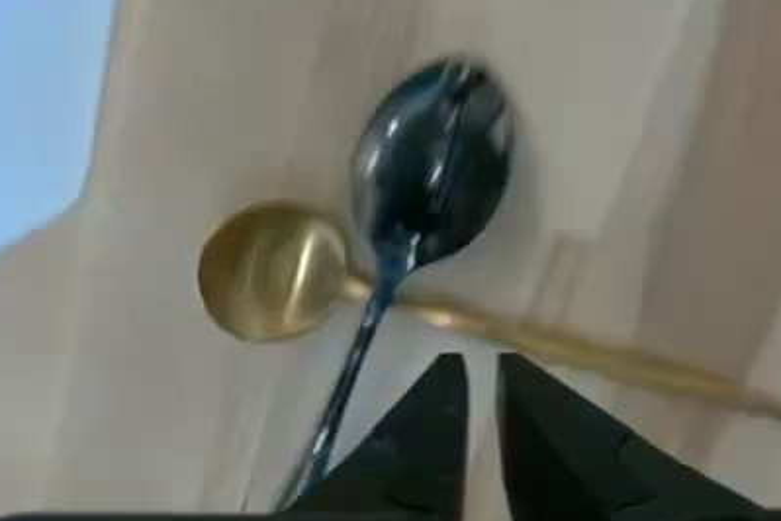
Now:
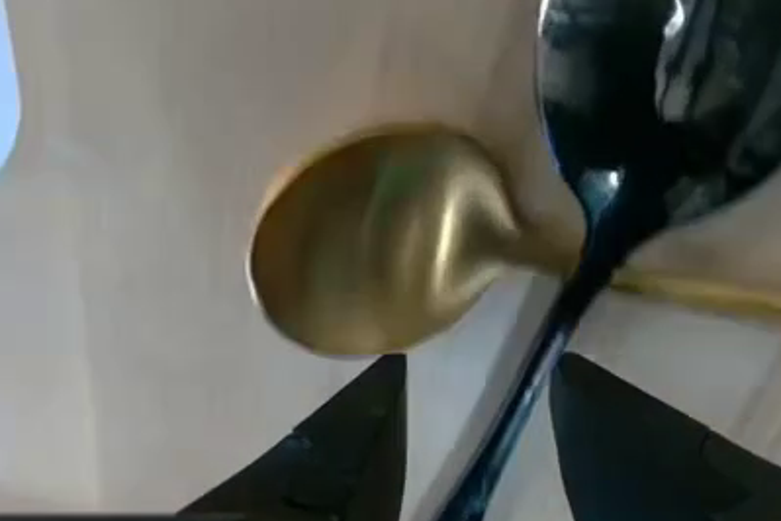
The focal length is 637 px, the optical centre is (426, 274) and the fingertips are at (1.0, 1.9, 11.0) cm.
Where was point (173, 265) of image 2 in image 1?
[147, 276]
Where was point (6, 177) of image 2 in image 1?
[64, 216]
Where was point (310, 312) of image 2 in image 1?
[231, 312]
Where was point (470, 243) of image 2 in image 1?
[322, 278]
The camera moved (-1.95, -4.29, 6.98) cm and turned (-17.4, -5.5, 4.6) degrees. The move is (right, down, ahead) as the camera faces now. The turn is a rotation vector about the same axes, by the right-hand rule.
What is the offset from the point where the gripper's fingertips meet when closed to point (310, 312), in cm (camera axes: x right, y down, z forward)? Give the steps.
In image 1: (231, 312)
Lens distortion: small
With the camera's turn undone = (231, 312) rotated by (17.4, 5.5, -4.6) degrees = (288, 130)
Disparity in y = 130 - 312 = -182 px
Pixels from centre = 130 - 274 = -144 px
Depth = (focal length · move down - pixels from centre · move ahead) / disparity = (637 · (-4.29) - (-144) · 6.98) / (-182) = (-2732.73 - (-1005.12)) / (-182) = -1727.61 / (-182) = 9.5 cm
Right of the camera = (x - centre x) · depth / focal length = (310 - 426) · 9.5 / 637 = -1.7 cm
Down from the camera = (y - centre y) · depth / focal length = (312 - 274) · 9.5 / 637 = 0.6 cm
Offset = (right, down, depth) - fingertips = (-1.7, 0.6, 9.5) - (1.0, 1.9, 11.0) = (-2.7, -1.3, -1.5) cm
Would the fingertips close on that exact spot? maybe
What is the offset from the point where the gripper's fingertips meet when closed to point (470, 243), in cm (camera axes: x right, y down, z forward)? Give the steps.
In image 1: (322, 278)
Lens distortion: small
With the camera's turn undone = (322, 278) rotated by (17.4, 5.5, -4.6) degrees = (374, 86)
Disparity in y = 86 - 243 = -157 px
Pixels from centre = 86 - 274 = -188 px
Depth = (focal length · move down - pixels from centre · move ahead) / disparity = (637 · (-4.29) - (-188) · 6.98) / (-157) = (-2732.73 - (-1312.24)) / (-157) = -1420.49 / (-157) = 9.0 cm
Right of the camera = (x - centre x) · depth / focal length = (470 - 426) · 9.0 / 637 = 0.6 cm
Down from the camera = (y - centre y) · depth / focal length = (243 - 274) · 9.0 / 637 = -0.4 cm
Offset = (right, down, depth) - fingertips = (0.6, -0.4, 9.0) - (1.0, 1.9, 11.0) = (-0.4, -2.3, -2.0) cm
Would the fingertips close on that exact spot? no
